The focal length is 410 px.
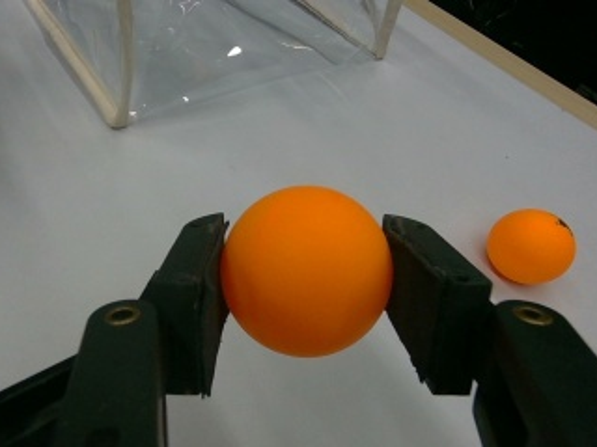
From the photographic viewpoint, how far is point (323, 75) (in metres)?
0.322

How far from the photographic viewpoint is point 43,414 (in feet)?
0.199

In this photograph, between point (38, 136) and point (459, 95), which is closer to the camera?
point (38, 136)

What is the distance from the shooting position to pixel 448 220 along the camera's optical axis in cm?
24.9

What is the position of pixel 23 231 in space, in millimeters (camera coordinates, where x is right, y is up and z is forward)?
(-131, -4, 183)

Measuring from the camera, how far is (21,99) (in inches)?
9.27

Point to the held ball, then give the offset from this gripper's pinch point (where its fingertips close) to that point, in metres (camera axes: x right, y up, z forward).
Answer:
(305,270), offset (0.000, 0.000, -0.037)

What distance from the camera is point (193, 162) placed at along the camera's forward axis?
0.768ft

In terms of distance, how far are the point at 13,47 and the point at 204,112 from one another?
14.2cm

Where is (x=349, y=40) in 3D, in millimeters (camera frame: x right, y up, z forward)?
(45, 163, 363)

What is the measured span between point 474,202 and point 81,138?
0.799 ft

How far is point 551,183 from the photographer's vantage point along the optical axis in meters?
0.293

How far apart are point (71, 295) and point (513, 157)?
0.981 ft

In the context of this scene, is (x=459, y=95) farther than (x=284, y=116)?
Yes

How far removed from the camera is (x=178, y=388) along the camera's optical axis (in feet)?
0.238

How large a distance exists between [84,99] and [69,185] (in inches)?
2.93

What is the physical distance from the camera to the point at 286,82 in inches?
11.98

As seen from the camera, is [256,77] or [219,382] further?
[256,77]
